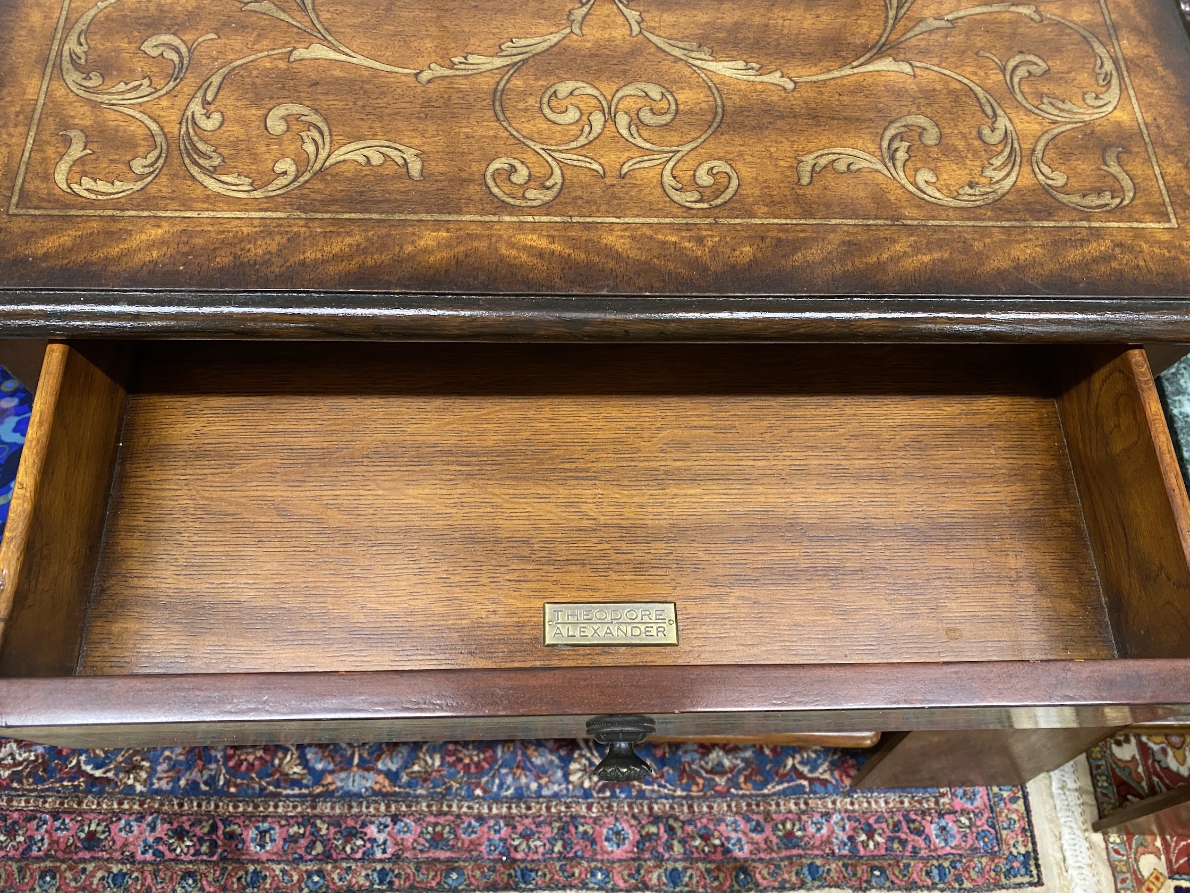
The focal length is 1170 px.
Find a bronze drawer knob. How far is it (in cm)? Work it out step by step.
Pixel: (621, 746)
Edge pixels: (618, 715), (625, 780)
Apparent size = √((625 - 618)² + (780 - 715)²) = 65 px
Physical size ≈ 2.5 cm
Depth = focal length · physical size / apparent size = 1170 · 2.5 / 65 = 45.0 cm
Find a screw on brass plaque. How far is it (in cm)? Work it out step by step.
Pixel: (611, 623)
Edge pixels: (545, 623), (676, 623)
Apparent size = 676 - 545 = 131 px
Physical size ≈ 5.3 cm
Depth = focal length · physical size / apparent size = 1170 · 5.3 / 131 = 47.3 cm
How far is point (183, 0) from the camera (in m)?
0.485
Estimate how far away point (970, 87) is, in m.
0.488
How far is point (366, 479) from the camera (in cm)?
49.9
